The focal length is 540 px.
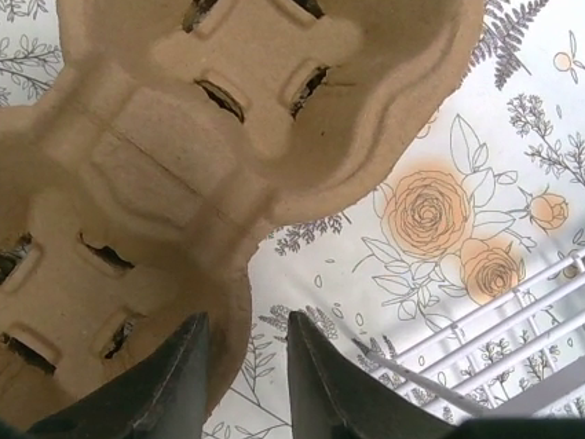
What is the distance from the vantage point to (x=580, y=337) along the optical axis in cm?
25.4

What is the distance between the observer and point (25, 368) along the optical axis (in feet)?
0.57

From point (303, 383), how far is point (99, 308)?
0.11 metres

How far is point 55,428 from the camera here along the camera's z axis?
6.8cm

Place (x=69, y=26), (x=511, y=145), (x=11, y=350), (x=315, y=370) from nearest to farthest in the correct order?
(x=315, y=370) < (x=69, y=26) < (x=11, y=350) < (x=511, y=145)

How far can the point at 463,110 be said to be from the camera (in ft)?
0.79

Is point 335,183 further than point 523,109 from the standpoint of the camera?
No

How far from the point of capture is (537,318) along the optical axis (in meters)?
0.25

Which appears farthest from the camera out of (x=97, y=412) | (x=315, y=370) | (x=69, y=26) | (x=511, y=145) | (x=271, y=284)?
(x=511, y=145)

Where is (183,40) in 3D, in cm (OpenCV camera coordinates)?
(-3.6, -5.9, 18.0)

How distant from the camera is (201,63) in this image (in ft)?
0.60

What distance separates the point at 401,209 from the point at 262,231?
0.328ft

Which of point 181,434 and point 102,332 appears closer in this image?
point 181,434

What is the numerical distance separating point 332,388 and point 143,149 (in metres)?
0.08

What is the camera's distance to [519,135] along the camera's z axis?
24.7 centimetres

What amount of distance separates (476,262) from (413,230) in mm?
33

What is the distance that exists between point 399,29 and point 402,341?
12.9 cm

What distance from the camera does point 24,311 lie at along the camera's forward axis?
17.4cm

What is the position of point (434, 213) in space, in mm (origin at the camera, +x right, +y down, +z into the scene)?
(61, -2, 239)

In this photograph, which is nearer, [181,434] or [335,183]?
[181,434]

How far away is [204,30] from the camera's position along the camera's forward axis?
0.18m

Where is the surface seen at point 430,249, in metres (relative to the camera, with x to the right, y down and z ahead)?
(0.059, 0.013, 0.239)

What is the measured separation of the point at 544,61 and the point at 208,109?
169 mm
